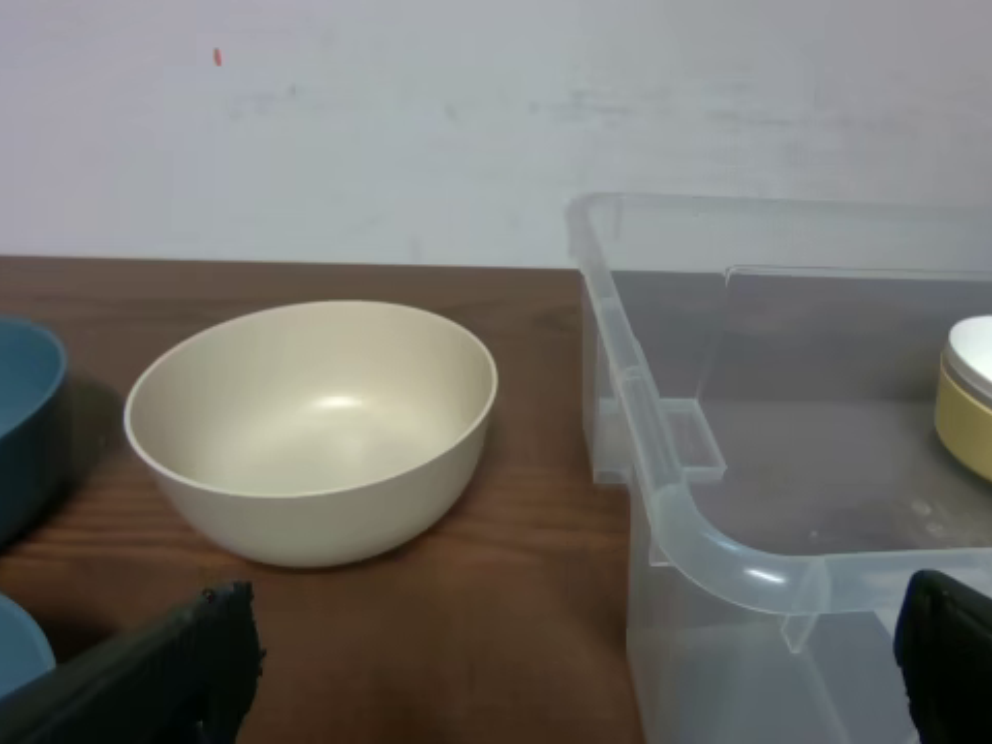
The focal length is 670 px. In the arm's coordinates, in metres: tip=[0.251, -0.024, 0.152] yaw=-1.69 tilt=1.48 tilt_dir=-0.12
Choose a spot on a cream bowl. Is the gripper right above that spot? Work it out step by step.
Cream bowl: pixel (313, 430)
Where the gripper would land: below the image
Gap right in the image: about -0.126 m
Gap up in the image: about 0.235 m
Image right, in the arm's axes = (cos(yaw), sin(yaw)) = (cos(-1.69), sin(-1.69)) = (-0.119, -0.993)
Image up, in the arm's axes = (-sin(yaw), cos(yaw)) = (0.993, -0.119)
Move = gap right * image right + gap up * image up = -0.126 * (-0.119, -0.993) + 0.235 * (0.993, -0.119) = (0.248, 0.097) m
Target = tip + move = (0.251, -0.024) + (0.248, 0.097) = (0.499, 0.073) m
Length of the move = sqrt(0.248^2 + 0.097^2) = 0.266 m
Lined up (within 0.02 m)? 0.266 >= 0.02, so no
